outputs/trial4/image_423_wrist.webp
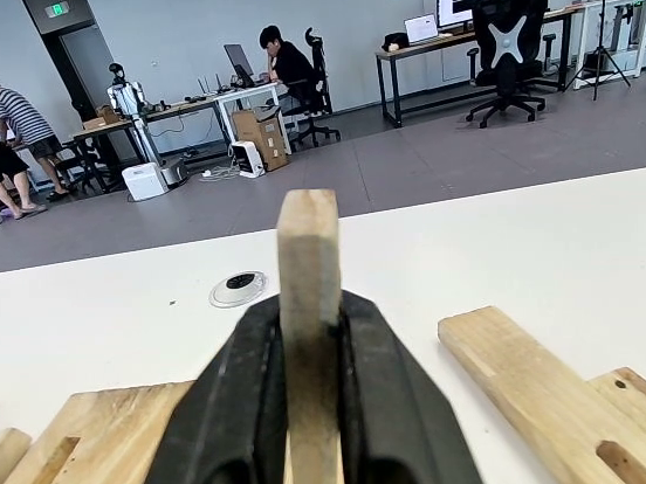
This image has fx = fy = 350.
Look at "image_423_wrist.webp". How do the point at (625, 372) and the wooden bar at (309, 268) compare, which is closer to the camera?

The wooden bar at (309, 268)

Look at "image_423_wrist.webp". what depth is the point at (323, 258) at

7 centimeters

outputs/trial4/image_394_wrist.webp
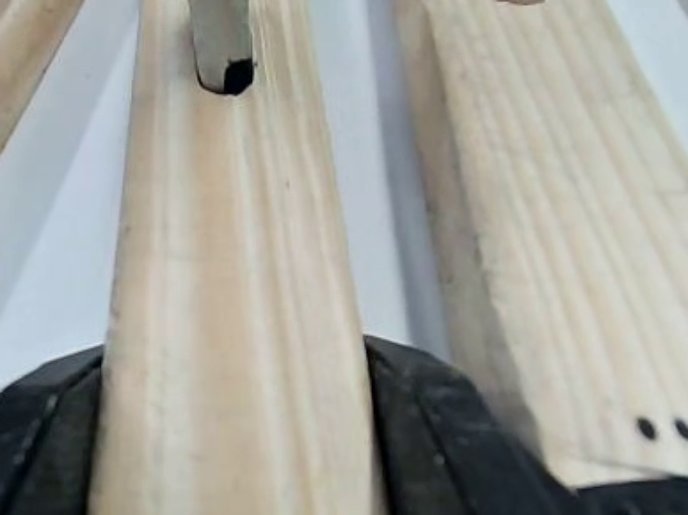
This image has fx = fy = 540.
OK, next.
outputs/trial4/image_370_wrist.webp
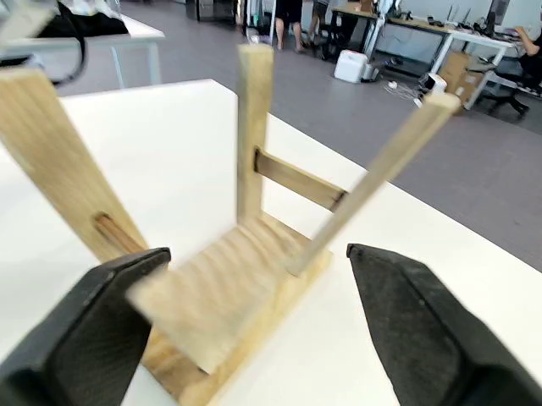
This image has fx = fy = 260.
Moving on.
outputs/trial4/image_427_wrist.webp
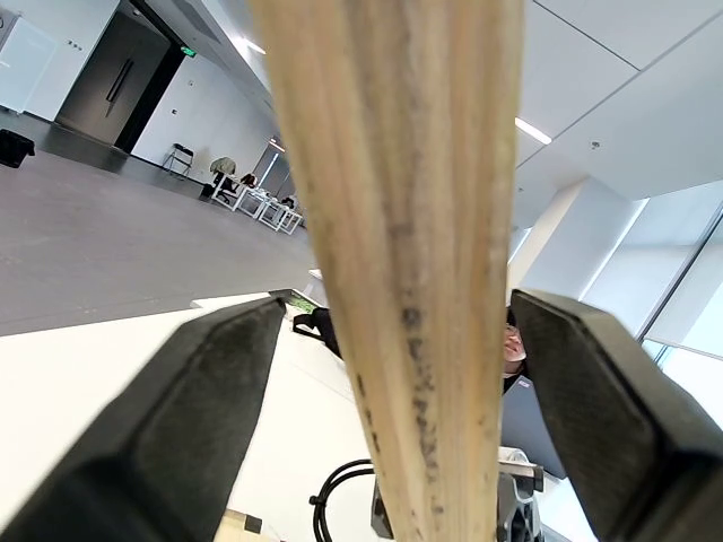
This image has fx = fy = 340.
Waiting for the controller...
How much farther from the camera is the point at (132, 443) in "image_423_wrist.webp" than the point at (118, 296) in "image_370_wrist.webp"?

10 centimeters

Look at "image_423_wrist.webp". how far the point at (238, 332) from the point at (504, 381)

15 centimeters

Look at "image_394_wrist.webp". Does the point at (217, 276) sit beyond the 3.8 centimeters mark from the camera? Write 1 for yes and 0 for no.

1

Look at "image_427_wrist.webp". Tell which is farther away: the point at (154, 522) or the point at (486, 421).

The point at (486, 421)

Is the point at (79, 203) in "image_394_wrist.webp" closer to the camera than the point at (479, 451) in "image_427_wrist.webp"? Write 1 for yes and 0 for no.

0

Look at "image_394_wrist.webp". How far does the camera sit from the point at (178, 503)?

7 centimeters

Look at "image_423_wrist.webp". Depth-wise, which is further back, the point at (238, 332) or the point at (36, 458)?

The point at (36, 458)

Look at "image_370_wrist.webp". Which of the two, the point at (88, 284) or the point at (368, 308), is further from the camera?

The point at (368, 308)

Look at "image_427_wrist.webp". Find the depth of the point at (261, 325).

9 centimeters

